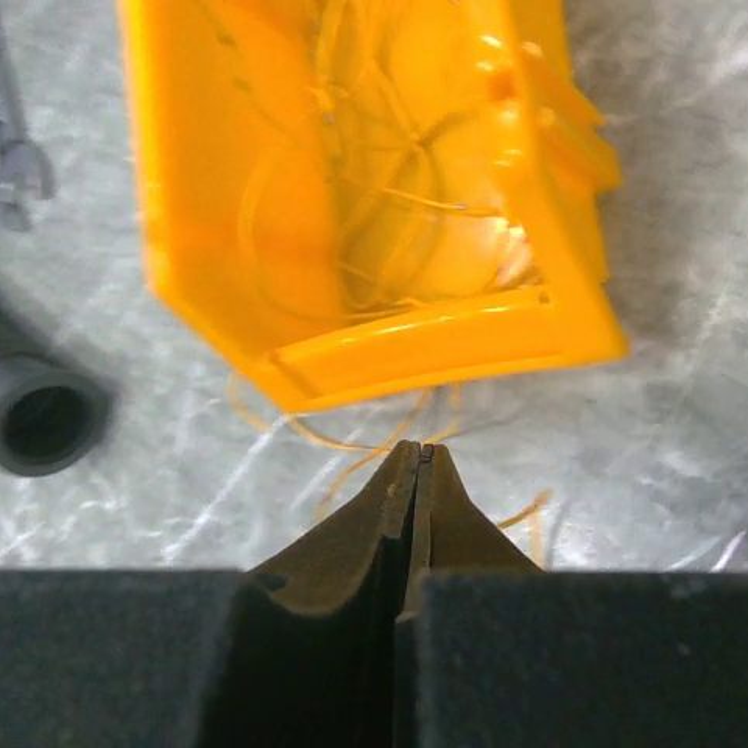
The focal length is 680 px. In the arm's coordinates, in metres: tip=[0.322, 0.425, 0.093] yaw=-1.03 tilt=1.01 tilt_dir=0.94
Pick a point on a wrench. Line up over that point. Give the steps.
Wrench: pixel (24, 172)
Where the gripper would land: (559, 436)
Gap right in the image ≈ -0.297 m
Gap up in the image ≈ 0.131 m
Image right, in the arm's axes = (cos(yaw), sin(yaw)) = (cos(-1.03), sin(-1.03)) = (0.515, -0.857)
Image up, in the arm's axes = (-sin(yaw), cos(yaw)) = (0.857, 0.515)
Move = gap right * image right + gap up * image up = -0.297 * (0.515, -0.857) + 0.131 * (0.857, 0.515) = (-0.041, 0.322) m
New position = tip + move = (0.322, 0.425) + (-0.041, 0.322) = (0.281, 0.747) m
Length of the move = sqrt((-0.041)^2 + 0.322^2) = 0.325 m
Lined up to begin with (within 0.02 m)? 0.325 >= 0.02, so no
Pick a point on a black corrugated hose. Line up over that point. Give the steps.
Black corrugated hose: pixel (38, 405)
Where the gripper would land: (559, 436)
Gap right in the image ≈ -0.247 m
Gap up in the image ≈ 0.007 m
Image right, in the arm's axes = (cos(yaw), sin(yaw)) = (cos(-1.03), sin(-1.03)) = (0.515, -0.857)
Image up, in the arm's axes = (-sin(yaw), cos(yaw)) = (0.857, 0.515)
Move = gap right * image right + gap up * image up = -0.247 * (0.515, -0.857) + 0.007 * (0.857, 0.515) = (-0.121, 0.215) m
New position = tip + move = (0.322, 0.425) + (-0.121, 0.215) = (0.201, 0.640) m
Length of the move = sqrt((-0.121)^2 + 0.215^2) = 0.247 m
Lined up to begin with (within 0.02 m)? 0.247 >= 0.02, so no
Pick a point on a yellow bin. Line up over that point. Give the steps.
Yellow bin: pixel (377, 164)
Where the gripper would land: (559, 436)
Gap right in the image ≈ -0.067 m
Gap up in the image ≈ 0.097 m
Image right, in the arm's axes = (cos(yaw), sin(yaw)) = (cos(-1.03), sin(-1.03)) = (0.515, -0.857)
Image up, in the arm's axes = (-sin(yaw), cos(yaw)) = (0.857, 0.515)
Move = gap right * image right + gap up * image up = -0.067 * (0.515, -0.857) + 0.097 * (0.857, 0.515) = (0.049, 0.107) m
New position = tip + move = (0.322, 0.425) + (0.049, 0.107) = (0.371, 0.532) m
Length of the move = sqrt(0.049^2 + 0.107^2) = 0.118 m
Lined up to begin with (within 0.02 m)? 0.118 >= 0.02, so no
